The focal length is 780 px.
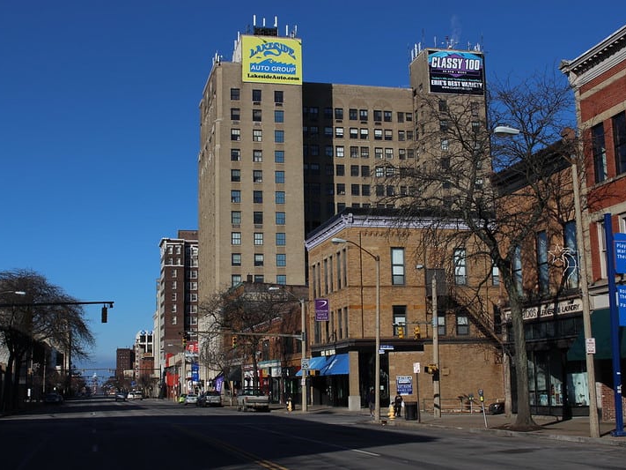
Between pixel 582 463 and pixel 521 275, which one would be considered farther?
pixel 521 275

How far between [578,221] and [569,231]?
9.67 metres

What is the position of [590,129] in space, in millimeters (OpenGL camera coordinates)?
(11831, 4506, -33361)

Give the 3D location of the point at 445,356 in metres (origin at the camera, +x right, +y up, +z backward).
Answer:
(9.65, -8.88, -57.18)

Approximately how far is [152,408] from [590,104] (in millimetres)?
58140

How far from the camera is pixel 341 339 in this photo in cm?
5937

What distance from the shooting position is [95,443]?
28369 mm

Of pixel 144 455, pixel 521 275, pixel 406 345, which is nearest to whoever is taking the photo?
pixel 144 455

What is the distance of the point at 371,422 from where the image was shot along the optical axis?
41.5 meters

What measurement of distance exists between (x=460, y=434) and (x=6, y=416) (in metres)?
42.9

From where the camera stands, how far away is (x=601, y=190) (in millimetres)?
32549

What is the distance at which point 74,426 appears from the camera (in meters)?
42.0

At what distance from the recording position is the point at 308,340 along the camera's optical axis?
68.3m

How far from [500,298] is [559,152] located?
496 inches

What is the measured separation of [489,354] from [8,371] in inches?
1667

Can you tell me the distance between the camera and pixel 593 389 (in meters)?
25.7

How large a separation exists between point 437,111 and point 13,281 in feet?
169

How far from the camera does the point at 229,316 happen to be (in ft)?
258

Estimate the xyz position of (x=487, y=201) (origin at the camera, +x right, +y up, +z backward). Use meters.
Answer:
(7.11, 1.36, -31.90)

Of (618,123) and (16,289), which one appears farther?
(16,289)

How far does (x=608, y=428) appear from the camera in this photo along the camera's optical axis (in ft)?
92.9

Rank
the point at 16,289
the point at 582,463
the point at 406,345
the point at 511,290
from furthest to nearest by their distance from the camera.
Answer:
1. the point at 16,289
2. the point at 406,345
3. the point at 511,290
4. the point at 582,463

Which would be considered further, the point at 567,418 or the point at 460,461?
the point at 567,418
